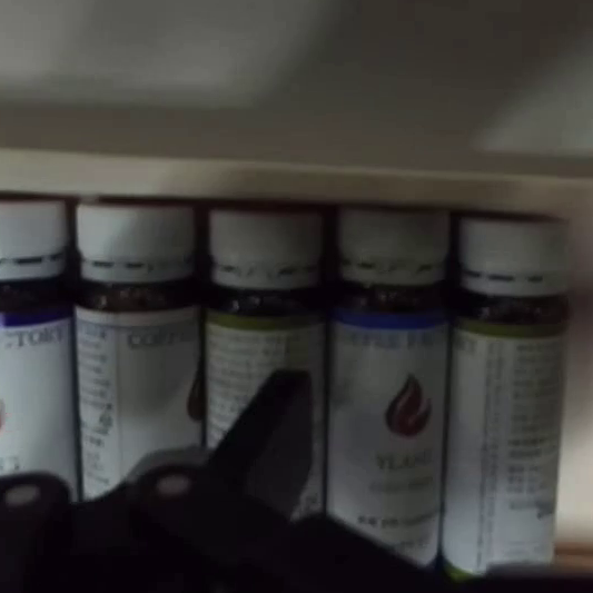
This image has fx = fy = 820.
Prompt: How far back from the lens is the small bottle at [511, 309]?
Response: 15.0 cm

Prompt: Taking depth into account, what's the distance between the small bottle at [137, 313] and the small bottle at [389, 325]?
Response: 4.6 cm

